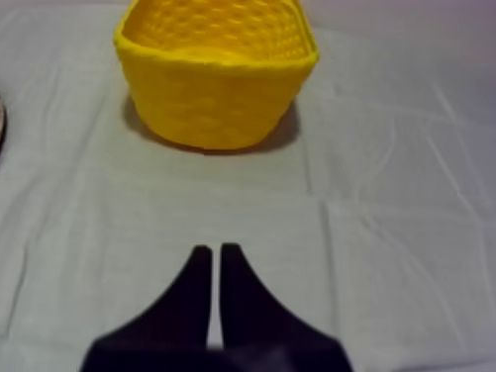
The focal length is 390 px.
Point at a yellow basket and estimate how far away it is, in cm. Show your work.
Position in the image: (214, 105)
Opposite edges: (125, 74), (308, 74)
Size in the image = 308 - 125 = 183 px
Actual size ≈ 15.4 cm
Depth = focal length · actual size / size in the image = 390 · 15.4 / 183 = 32.8 cm
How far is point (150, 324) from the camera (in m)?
0.077
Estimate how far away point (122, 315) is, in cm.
25.2
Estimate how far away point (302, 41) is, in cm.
36.5
